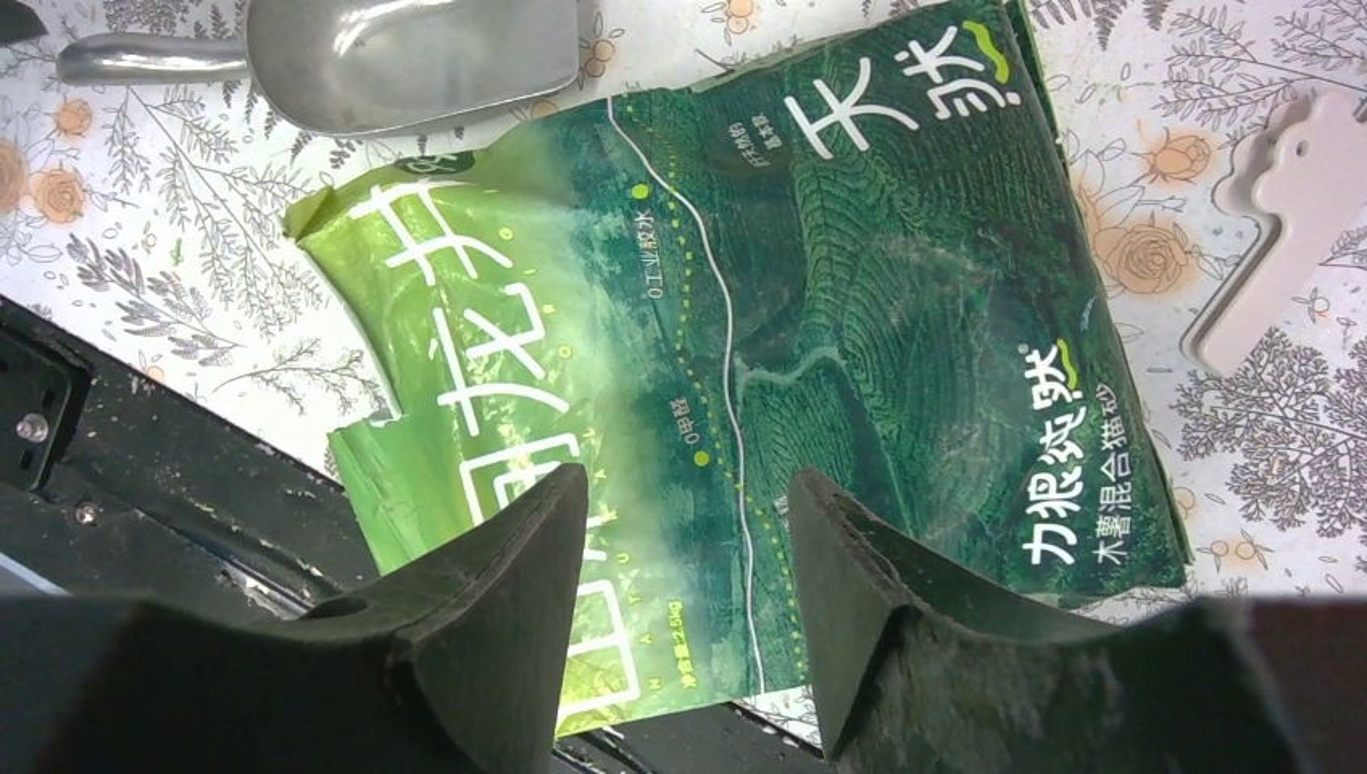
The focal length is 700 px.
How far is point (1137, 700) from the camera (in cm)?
3.8
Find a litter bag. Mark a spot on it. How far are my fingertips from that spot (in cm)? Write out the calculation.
Where the fingertips would meet: pixel (686, 481), depth ≈ 14.9 cm
Litter bag: pixel (839, 307), depth ≈ 20.6 cm
Ahead = object depth - fingertip depth = 20.6 - 14.9 = 5.7 cm
Right of the fingertips ≈ 4.5 cm
Down from the fingertips ≈ -4.4 cm
Straight-line distance = √(ahead² + right² + down²) = √(5.7² + 4.5² + (-4.4)²) = 8.5 cm
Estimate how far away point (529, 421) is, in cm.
22.4
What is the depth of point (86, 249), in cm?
34.6
